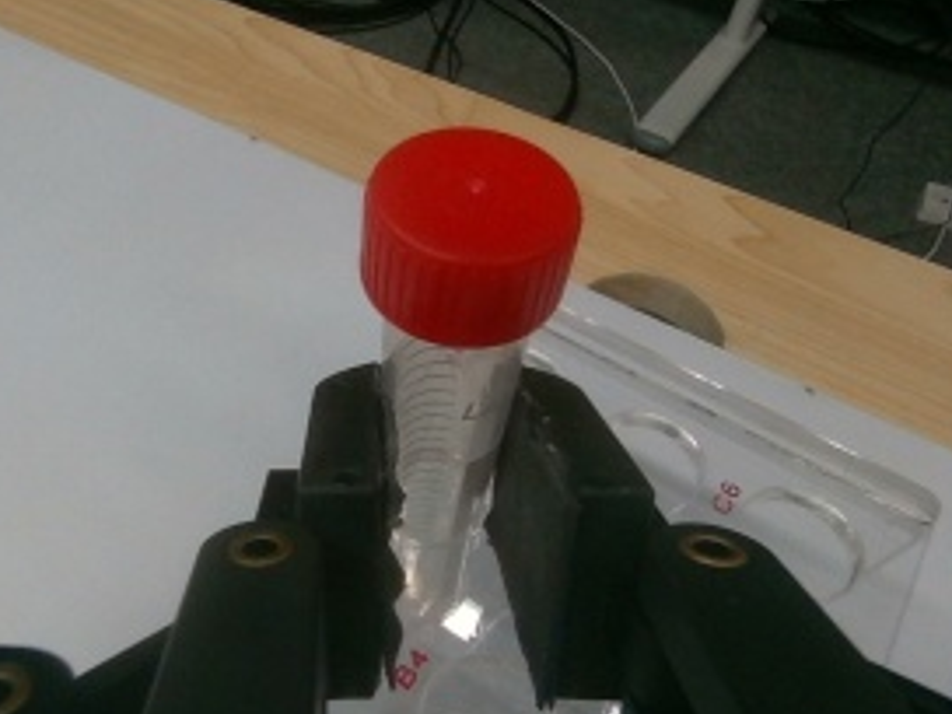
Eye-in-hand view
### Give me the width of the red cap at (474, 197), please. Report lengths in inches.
0.6 inches.

